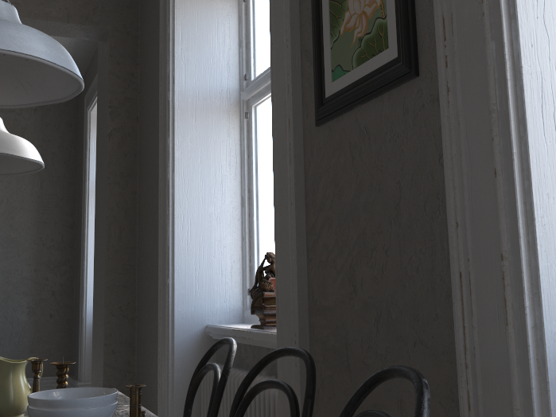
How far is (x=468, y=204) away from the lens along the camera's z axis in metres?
1.39

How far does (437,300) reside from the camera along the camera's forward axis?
5.03 ft

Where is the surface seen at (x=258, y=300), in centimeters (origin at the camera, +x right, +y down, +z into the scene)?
(-8, 39, 305)

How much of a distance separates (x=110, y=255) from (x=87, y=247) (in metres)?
2.21

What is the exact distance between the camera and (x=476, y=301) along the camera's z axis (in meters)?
1.37

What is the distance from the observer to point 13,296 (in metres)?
6.93

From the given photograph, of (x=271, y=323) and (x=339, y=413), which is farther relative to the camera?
(x=271, y=323)

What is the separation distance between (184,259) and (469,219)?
2.37 meters

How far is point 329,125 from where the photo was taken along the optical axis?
2017 millimetres

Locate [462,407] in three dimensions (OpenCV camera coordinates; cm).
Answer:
(36, 38, 140)

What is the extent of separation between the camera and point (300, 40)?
7.28ft

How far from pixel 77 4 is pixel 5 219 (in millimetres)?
3237

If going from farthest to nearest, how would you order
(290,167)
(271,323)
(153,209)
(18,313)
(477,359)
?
1. (18,313)
2. (153,209)
3. (271,323)
4. (290,167)
5. (477,359)

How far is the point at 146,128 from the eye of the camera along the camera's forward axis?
14.0 ft

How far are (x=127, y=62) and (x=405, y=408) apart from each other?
3453mm

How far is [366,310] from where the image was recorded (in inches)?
71.2

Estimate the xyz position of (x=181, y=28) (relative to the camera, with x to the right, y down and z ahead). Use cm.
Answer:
(-52, -97, 373)

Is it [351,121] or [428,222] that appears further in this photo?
[351,121]

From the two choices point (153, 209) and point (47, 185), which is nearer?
point (153, 209)

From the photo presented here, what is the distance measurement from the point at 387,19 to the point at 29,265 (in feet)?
19.9

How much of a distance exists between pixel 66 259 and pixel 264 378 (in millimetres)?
4843

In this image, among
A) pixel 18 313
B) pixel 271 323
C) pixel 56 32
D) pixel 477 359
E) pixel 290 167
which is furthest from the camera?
pixel 18 313

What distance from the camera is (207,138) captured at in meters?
3.71
